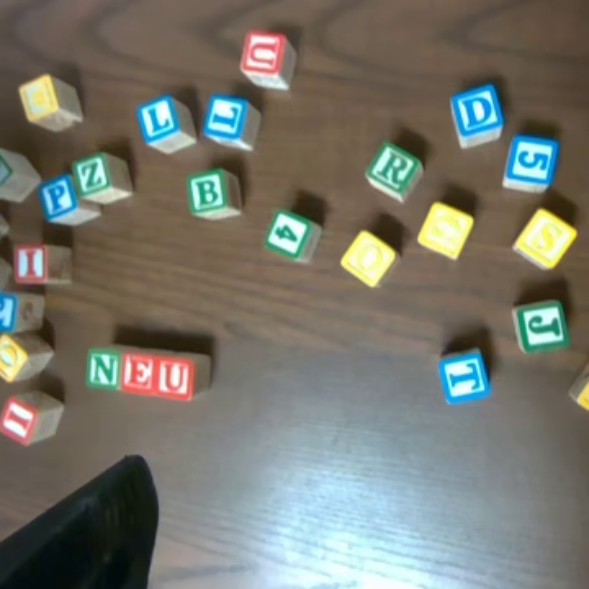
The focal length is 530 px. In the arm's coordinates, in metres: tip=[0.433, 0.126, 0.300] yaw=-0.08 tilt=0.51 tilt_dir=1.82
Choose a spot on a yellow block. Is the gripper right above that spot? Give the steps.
Yellow block: at (447, 221)
Spot straight below the gripper: (436, 364)
Offset right in the picture ≈ 0.007 m
Offset up in the picture ≈ 0.098 m
Picture right, in the arm's axes = (cos(yaw), sin(yaw)) = (cos(-0.08), sin(-0.08)) = (0.997, -0.080)
Picture up, in the arm's axes = (-sin(yaw), cos(yaw)) = (0.080, 0.997)
Move = offset right × picture right + offset up × picture up = 0.007 × (0.997, -0.080) + 0.098 × (0.080, 0.997) = (0.015, 0.097) m
Target = tip + move = (0.433, 0.126) + (0.015, 0.097) = (0.448, 0.223) m
Length of the move = √(0.015² + 0.097²) = 0.098 m
Lined up (within 0.02 m)? 0.098 ≥ 0.02, so no
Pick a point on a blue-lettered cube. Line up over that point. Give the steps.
Blue-lettered cube: at (164, 115)
Spot straight below the gripper: (436, 364)
Offset right in the picture ≈ -0.205 m
Offset up in the picture ≈ 0.185 m
Picture right, in the arm's axes = (cos(yaw), sin(yaw)) = (cos(-0.08), sin(-0.08)) = (0.997, -0.080)
Picture up, in the arm's axes = (-sin(yaw), cos(yaw)) = (0.080, 0.997)
Move = offset right × picture right + offset up × picture up = -0.205 × (0.997, -0.080) + 0.185 × (0.080, 0.997) = (-0.190, 0.201) m
Target = tip + move = (0.433, 0.126) + (-0.190, 0.201) = (0.243, 0.327) m
Length of the move = √((-0.190)² + 0.201²) = 0.277 m
Lined up to begin with (within 0.02 m)? 0.277 ≥ 0.02, so no
